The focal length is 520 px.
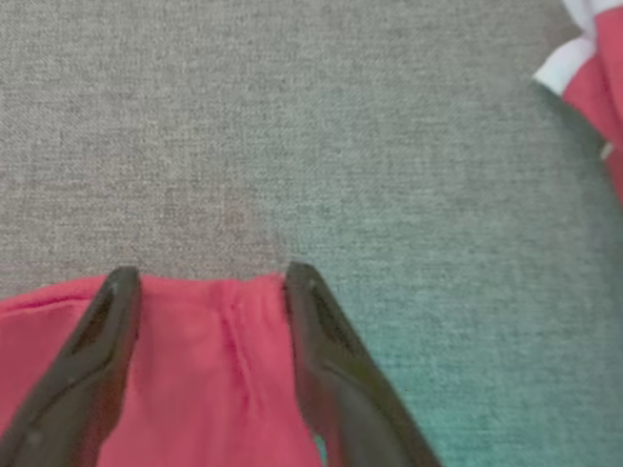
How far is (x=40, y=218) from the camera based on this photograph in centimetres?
11.4

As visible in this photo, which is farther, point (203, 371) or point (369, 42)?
point (369, 42)

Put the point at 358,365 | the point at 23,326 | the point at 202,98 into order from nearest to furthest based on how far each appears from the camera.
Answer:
the point at 358,365
the point at 23,326
the point at 202,98

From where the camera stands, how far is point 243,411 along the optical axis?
0.106 metres

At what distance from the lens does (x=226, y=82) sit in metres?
0.129

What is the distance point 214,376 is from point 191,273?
0.076 ft

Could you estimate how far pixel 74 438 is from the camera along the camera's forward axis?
6.8 centimetres

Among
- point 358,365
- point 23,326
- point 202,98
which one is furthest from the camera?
point 202,98

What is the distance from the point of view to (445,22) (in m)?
0.140

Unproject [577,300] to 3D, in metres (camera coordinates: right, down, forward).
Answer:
(0.055, 0.014, 0.123)

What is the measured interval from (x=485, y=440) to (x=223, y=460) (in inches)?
2.11

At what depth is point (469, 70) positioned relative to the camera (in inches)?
5.35

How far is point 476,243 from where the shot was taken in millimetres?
124

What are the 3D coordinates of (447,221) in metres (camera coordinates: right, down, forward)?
(0.030, -0.003, 0.124)

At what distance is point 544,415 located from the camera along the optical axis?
0.116 m

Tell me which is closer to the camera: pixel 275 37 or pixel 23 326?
pixel 23 326

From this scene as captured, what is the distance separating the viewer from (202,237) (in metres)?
0.117

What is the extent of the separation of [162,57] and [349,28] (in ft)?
0.159

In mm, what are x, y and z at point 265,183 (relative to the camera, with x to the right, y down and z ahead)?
(-11, -12, 122)

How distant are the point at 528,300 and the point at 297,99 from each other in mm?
69

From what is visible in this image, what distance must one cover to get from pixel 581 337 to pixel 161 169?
0.324 ft

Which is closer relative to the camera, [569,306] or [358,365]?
[358,365]

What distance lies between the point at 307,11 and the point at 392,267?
7.0 cm
